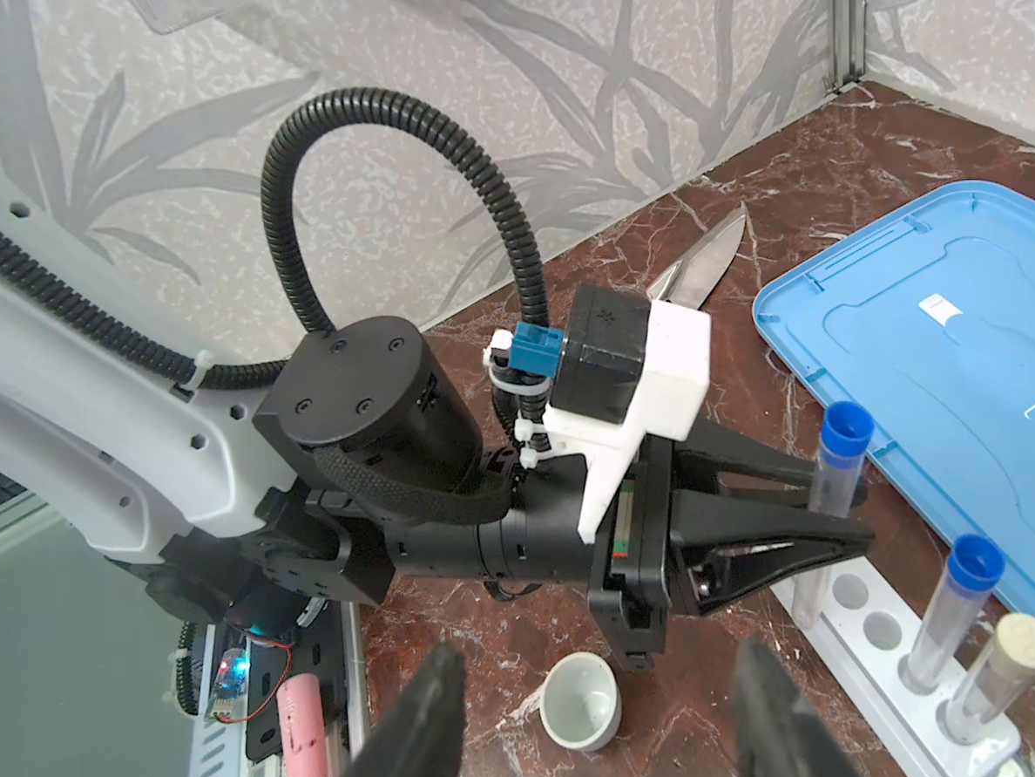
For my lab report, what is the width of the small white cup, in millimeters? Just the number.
45

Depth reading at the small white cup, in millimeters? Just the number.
343

